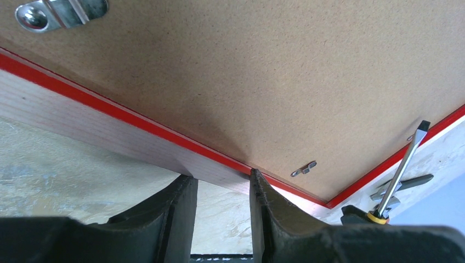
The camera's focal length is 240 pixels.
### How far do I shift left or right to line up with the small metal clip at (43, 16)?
4.8 cm to the left, approximately.

